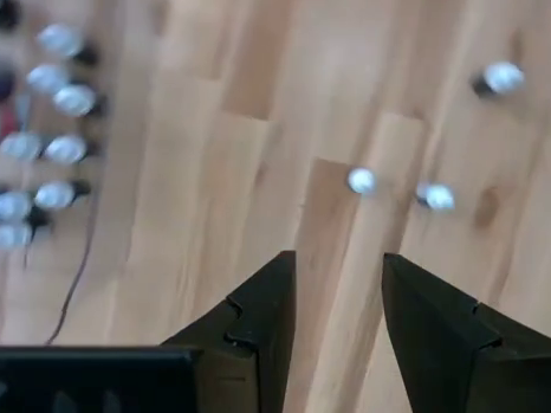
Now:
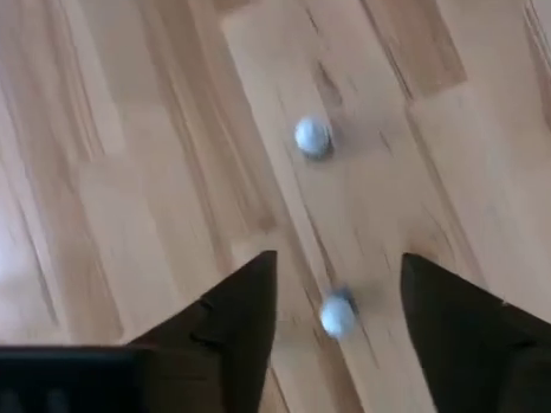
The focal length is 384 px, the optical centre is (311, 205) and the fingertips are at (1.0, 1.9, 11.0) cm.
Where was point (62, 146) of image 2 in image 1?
out of view
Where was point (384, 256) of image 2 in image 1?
[474, 182]
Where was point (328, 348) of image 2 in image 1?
[401, 207]
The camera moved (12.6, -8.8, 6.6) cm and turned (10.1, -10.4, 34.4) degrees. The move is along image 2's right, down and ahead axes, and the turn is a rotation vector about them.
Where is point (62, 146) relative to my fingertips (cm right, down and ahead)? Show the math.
Match in image 1: out of view, so can't triangulate
Estimated depth ≈ 26.3 cm
Right of the camera ≈ -17.3 cm
Down from the camera ≈ -4.1 cm
Offset = (right, down, depth) − fingertips = (-17.3, -4.1, 26.3) − (1.0, 1.9, 11.0) = (-18.3, -6.0, 15.3) cm
Between the fingers? no
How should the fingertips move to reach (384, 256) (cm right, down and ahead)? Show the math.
Match in image 1: (474, 182)
Lens distortion: small
Without the rotation = (474, 182) rotated by (-10.1, 10.4, -34.4) degrees = (530, 130)
Parallax in x = 530 − 384 = 146 px
Pixels from centre = 530 − 311 = 219 px
Depth = (focal length × move right − pixels from centre × move ahead) / parallax = (384 × 12.6 − 219 × 6.6) / 146 = (4838.4 − 1445.4) / 146 = 3393 / 146 = 23.2 cm
Right of the camera = (x − centre x) × depth / focal length = (384 − 311) × 23.2 / 384 = 4.4 cm
Down from the camera = (y − centre y) × depth / focal length = (256 − 205) × 23.2 / 384 = 3.1 cm
Offset = (right, down, depth) − fingertips = (4.4, 3.1, 23.2) − (1.0, 1.9, 11.0) = (3.4, 1.2, 12.2) cm
Between the fingers? no
